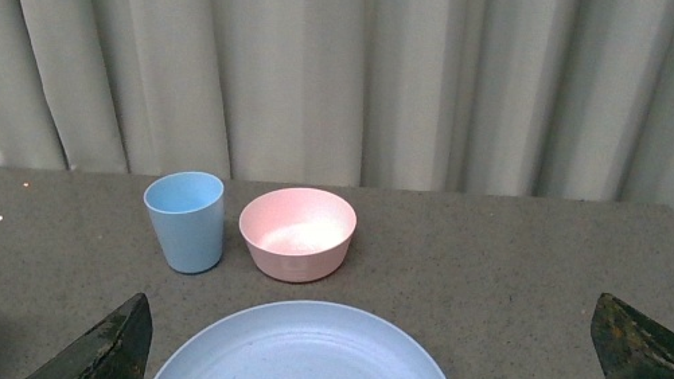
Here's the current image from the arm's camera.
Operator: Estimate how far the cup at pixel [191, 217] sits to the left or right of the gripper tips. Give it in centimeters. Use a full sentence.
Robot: In the left-right direction, the cup at pixel [191, 217] is displaced from the claw by 12.7 cm to the left.
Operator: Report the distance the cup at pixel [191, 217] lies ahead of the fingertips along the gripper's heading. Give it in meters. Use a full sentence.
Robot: In the gripper's forward direction, the gap from the tips to the cup at pixel [191, 217] measures 0.346 m.
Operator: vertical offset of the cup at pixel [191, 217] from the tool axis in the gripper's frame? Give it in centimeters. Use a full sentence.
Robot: For the arm to point straight at the cup at pixel [191, 217], its up/down shift in the gripper's frame is 20.8 cm down.
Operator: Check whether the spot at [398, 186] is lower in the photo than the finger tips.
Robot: No.
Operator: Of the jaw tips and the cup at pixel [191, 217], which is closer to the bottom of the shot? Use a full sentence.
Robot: The jaw tips are closer to the bottom edge than the cup at pixel [191, 217].
